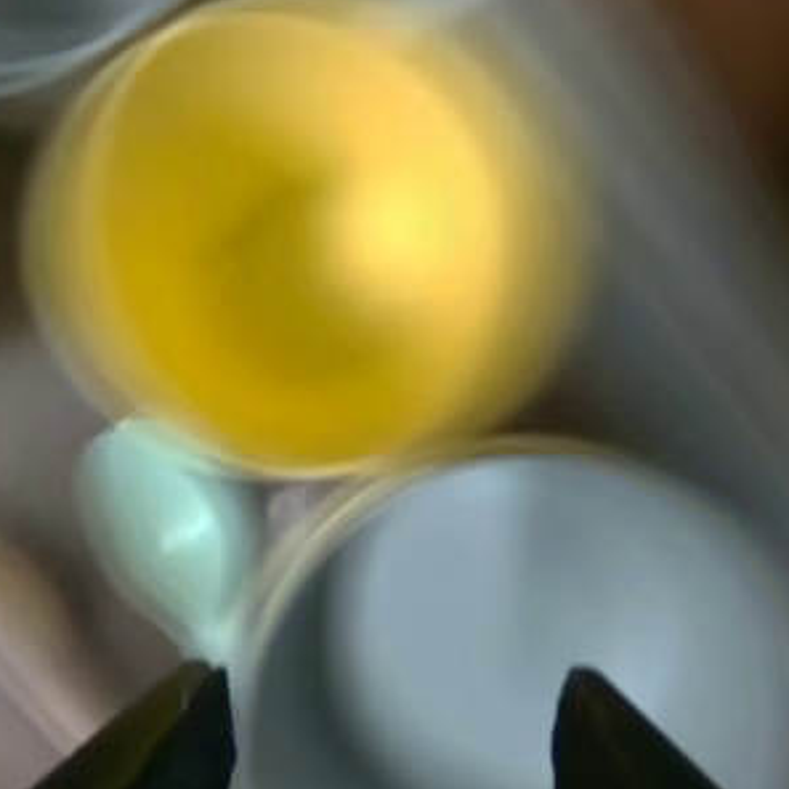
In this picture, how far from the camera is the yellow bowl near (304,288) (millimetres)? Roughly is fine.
146 mm
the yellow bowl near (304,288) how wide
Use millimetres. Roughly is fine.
73 mm
